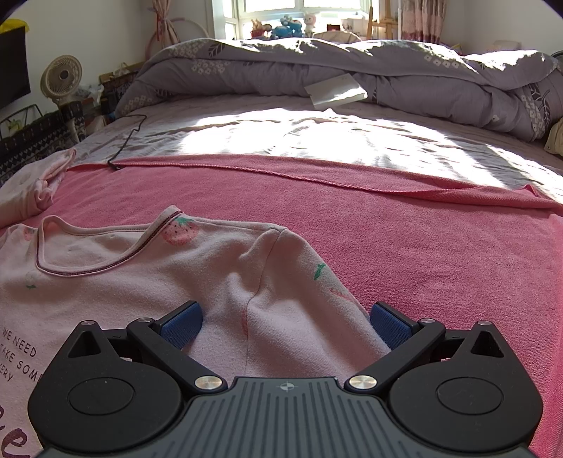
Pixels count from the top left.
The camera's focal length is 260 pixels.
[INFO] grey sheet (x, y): (317, 130)
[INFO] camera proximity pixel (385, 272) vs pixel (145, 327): pixel (145, 327)
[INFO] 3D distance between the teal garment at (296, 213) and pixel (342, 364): no teal garment in view
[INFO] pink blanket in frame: yes
